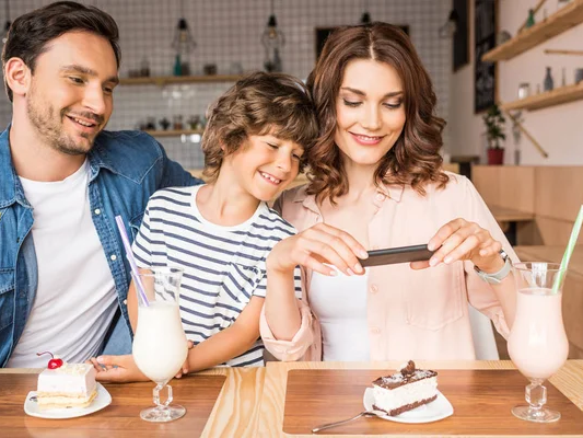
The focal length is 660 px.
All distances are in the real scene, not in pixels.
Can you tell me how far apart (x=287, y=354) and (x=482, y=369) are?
465mm

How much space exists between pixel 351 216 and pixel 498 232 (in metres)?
0.43

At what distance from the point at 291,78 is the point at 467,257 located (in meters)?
0.77

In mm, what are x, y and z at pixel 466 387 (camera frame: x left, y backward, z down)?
(-357, -1358, 342)

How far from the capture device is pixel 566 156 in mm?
4421

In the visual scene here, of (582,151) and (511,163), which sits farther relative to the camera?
(511,163)

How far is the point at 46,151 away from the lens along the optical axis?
80.0 inches

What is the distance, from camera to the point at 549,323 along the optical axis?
1.22 m

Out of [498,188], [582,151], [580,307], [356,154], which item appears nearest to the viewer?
[356,154]

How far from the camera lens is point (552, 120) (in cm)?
465

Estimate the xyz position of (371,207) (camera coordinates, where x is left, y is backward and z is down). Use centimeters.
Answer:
(-24, -201, -3)

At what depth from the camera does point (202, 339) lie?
69.1 inches

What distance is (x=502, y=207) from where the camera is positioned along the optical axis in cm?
526

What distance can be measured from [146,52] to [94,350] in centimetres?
687

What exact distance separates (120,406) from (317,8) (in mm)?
7495

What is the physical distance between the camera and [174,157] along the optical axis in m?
8.50

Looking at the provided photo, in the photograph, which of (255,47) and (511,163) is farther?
(255,47)

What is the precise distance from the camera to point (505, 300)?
5.53ft

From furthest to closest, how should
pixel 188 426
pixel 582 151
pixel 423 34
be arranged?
pixel 423 34, pixel 582 151, pixel 188 426

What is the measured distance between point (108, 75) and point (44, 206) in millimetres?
447

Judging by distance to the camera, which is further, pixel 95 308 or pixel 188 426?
pixel 95 308

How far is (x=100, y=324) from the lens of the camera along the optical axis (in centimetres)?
207

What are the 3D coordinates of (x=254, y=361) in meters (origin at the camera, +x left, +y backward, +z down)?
(0.10, -1.80, 0.39)
